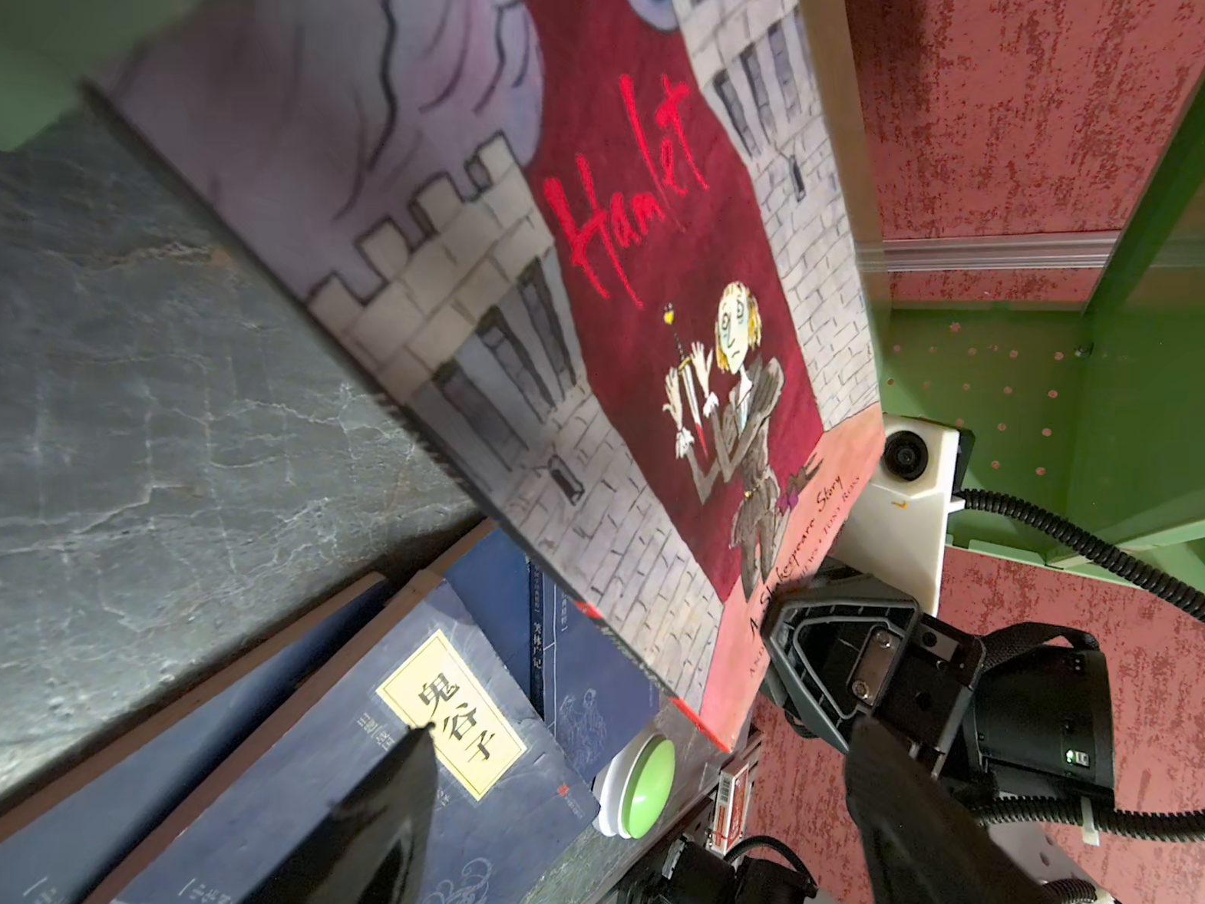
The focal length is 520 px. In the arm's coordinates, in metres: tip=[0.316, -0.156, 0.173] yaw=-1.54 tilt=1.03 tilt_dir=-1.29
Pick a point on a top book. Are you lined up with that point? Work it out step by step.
Top book: pixel (538, 196)
Spot straight below the gripper: (244, 548)
Error right in the picture ~ 0.003 m
Error up in the picture ~ 0.090 m
Picture right, in the arm's axes = (cos(yaw), sin(yaw)) = (cos(-1.54), sin(-1.54)) = (0.031, -1.000)
Picture up, in the arm's axes = (-sin(yaw), cos(yaw)) = (1.000, 0.031)
Move = error right * picture right + error up * picture up = 0.003 * (0.031, -1.000) + 0.090 * (1.000, 0.031) = (0.090, 0.000) m
New position = tip + move = (0.316, -0.156) + (0.090, 0.000) = (0.406, -0.156) m
Length of the move = sqrt(0.090**2 + 0.000**2) = 0.090 m
Lined up (within 0.02 m)? 0.090 >= 0.02, so no
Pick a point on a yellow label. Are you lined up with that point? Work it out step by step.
Yellow label: pixel (430, 692)
Spot straight below the gripper: (244, 548)
Error right in the picture ~ 0.045 m
Error up in the picture ~ -0.072 m
Picture right, in the arm's axes = (cos(yaw), sin(yaw)) = (cos(-1.54), sin(-1.54)) = (0.031, -1.000)
Picture up, in the arm's axes = (-sin(yaw), cos(yaw)) = (1.000, 0.031)
Move = error right * picture right + error up * picture up = 0.045 * (0.031, -1.000) + (-0.072) * (1.000, 0.031) = (-0.071, -0.047) m
New position = tip + move = (0.316, -0.156) + (-0.071, -0.047) = (0.245, -0.203) m
Length of the move = sqrt((-0.071)**2 + (-0.047)**2) = 0.085 m
Lined up (within 0.02 m)? 0.085 >= 0.02, so no
